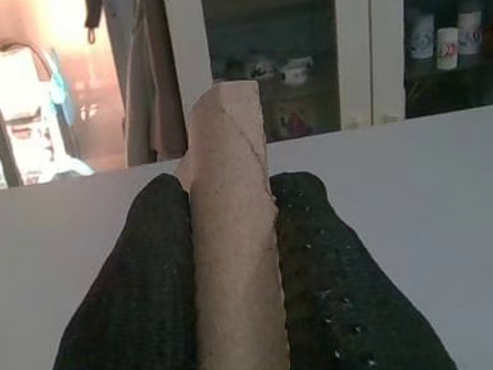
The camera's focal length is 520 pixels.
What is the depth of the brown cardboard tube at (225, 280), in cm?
7.3
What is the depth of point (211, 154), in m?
0.098
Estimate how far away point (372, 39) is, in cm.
90.1
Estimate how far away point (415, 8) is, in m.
0.916
